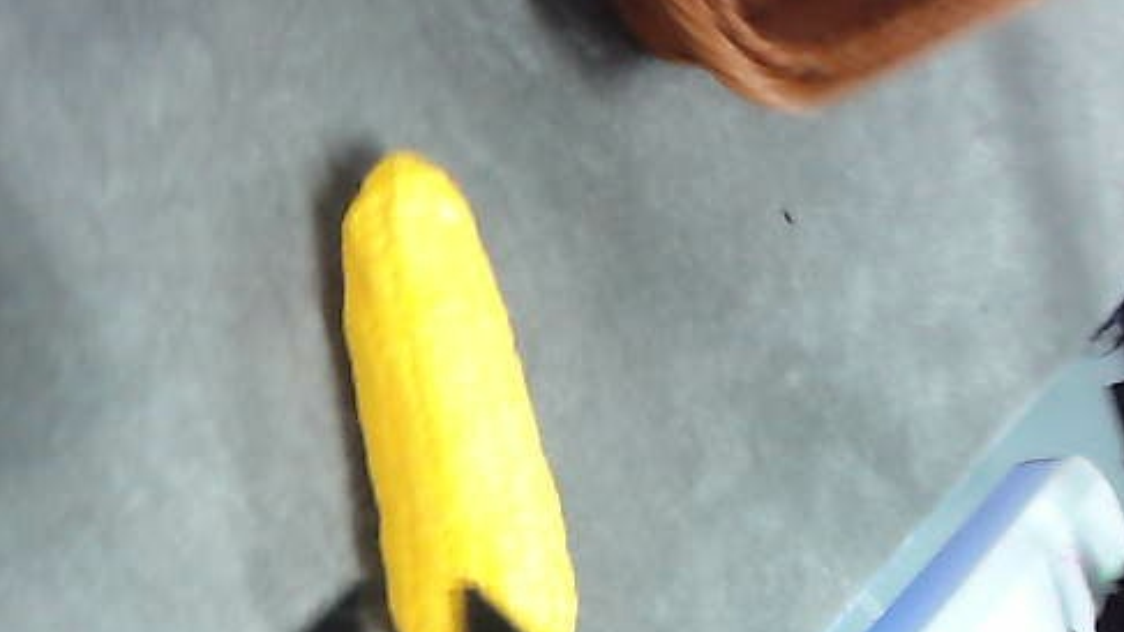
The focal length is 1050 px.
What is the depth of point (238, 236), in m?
0.252
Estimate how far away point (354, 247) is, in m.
0.249
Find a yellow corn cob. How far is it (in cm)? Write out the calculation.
Location: (455, 460)
Opposite edges: (363, 436), (528, 406)
Span in pixels = √((528 − 363)² + (436 − 406)²) = 168 px
True span ≈ 4.0 cm
Depth = focal length × true span ÷ span in pixels = 1050 × 4.0 ÷ 168 = 25.0 cm
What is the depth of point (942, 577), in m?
0.393
